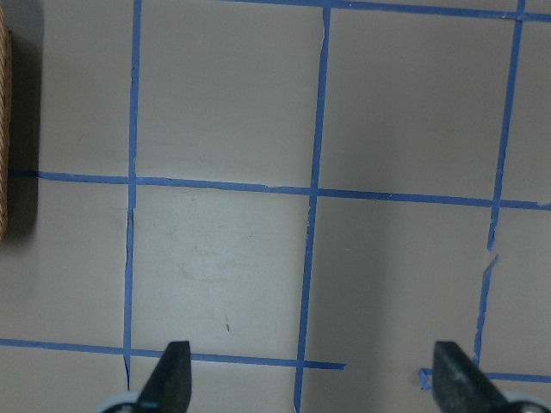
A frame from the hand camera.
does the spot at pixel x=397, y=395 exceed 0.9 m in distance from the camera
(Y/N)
N
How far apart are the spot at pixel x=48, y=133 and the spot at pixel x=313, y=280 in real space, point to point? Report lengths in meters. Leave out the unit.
0.389
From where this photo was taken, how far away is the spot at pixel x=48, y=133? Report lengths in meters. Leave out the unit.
0.508
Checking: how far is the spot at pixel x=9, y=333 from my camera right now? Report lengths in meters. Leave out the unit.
0.549
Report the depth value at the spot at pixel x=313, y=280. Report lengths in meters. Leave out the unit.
0.535
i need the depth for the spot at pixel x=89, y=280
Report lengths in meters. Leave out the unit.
0.537
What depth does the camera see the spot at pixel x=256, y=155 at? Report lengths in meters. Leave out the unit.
0.511
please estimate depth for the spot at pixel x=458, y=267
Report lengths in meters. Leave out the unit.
0.532
